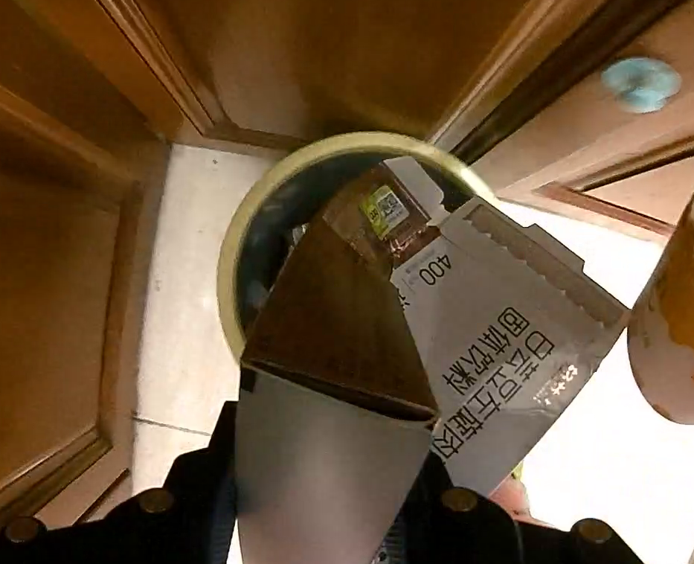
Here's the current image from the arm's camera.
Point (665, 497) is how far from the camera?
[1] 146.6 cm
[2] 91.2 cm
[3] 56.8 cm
3
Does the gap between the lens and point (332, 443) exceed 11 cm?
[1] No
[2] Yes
1
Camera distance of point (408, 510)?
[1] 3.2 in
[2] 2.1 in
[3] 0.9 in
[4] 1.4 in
1
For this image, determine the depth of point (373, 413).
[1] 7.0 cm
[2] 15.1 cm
1
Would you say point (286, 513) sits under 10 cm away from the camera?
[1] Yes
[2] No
1
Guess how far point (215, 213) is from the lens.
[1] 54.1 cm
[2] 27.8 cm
1
